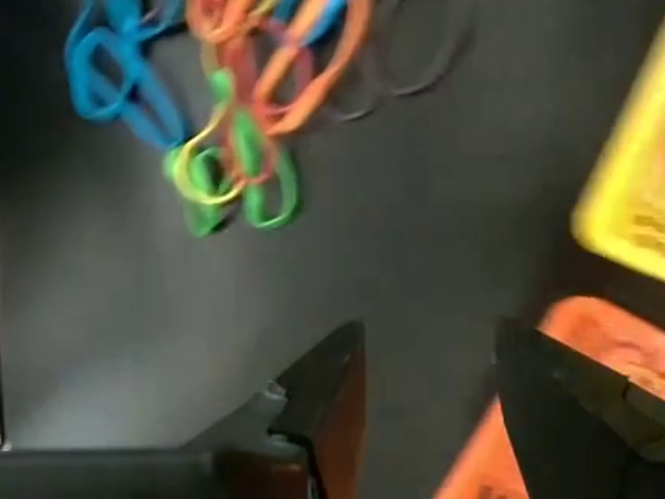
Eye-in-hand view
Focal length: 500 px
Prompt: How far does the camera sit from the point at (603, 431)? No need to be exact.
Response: 6 centimeters

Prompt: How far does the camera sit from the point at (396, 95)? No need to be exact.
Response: 21 centimeters

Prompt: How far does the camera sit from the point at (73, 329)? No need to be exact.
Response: 31 centimeters

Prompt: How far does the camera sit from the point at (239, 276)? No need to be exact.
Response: 26 centimeters

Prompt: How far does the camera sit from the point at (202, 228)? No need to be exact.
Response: 26 centimeters

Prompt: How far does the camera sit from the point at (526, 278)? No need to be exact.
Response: 20 centimeters

